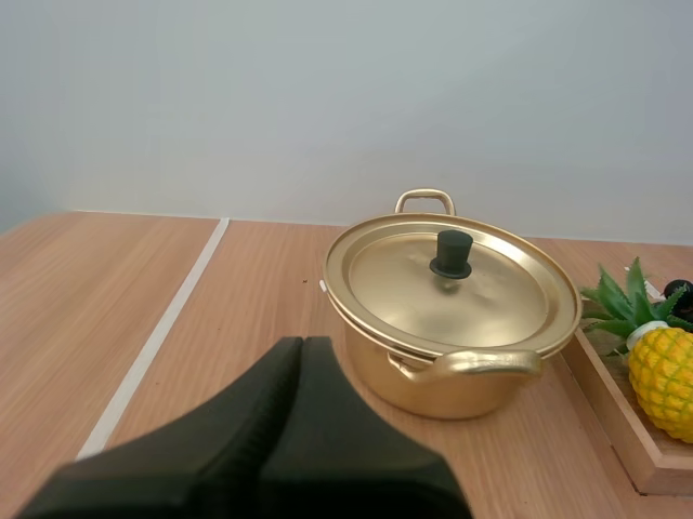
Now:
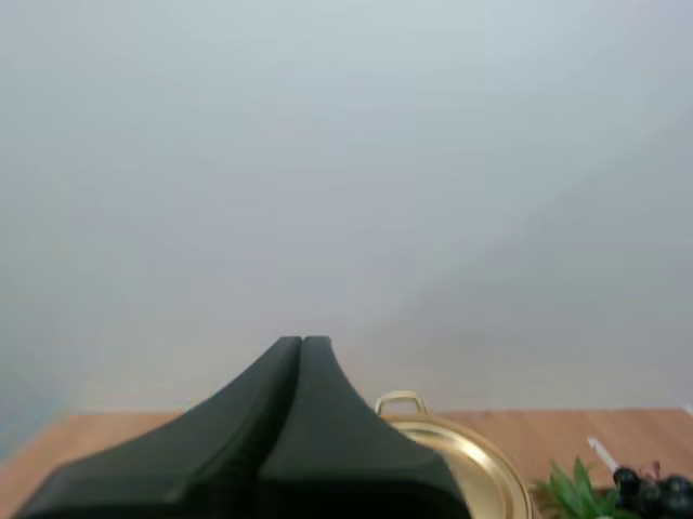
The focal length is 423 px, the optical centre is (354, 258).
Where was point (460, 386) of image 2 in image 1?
[490, 205]
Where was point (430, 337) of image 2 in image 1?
[464, 142]
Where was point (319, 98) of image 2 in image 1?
out of view
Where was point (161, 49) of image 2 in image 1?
out of view
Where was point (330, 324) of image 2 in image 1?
[347, 117]
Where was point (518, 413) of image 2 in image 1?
[549, 240]
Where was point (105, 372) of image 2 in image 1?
[86, 164]
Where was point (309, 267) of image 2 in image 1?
[324, 36]
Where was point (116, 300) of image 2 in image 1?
[86, 69]
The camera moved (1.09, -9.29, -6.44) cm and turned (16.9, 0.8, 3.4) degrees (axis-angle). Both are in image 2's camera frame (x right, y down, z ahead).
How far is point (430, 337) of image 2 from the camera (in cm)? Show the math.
Same point in image 1: (464, 142)
Lens distortion: small
Without the rotation = (464, 142) rotated by (-16.9, -0.8, -3.4) degrees = (451, 264)
Shift in y = 264 − 337 = -73 px
Pixels from centre = 264 − 258 = 6 px
Depth = (focal length × move down − pixels from centre × move ahead) / shift = (423 × (-9.29) − 6 × (-6.44)) / (-73) = (-3929.67 − (-38.64)) / (-73) = -3891.03 / (-73) = 53.3 cm
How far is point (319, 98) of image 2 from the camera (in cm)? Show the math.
Same point in image 1: out of view, so can't triangulate
Depth ≈ 44.2 cm
